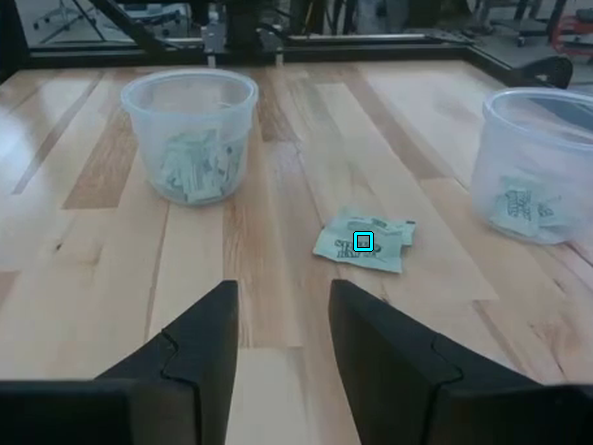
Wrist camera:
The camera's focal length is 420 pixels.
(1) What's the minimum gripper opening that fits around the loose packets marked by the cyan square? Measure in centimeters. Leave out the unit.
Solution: 6.2
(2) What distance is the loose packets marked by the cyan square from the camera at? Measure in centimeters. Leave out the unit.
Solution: 31.2
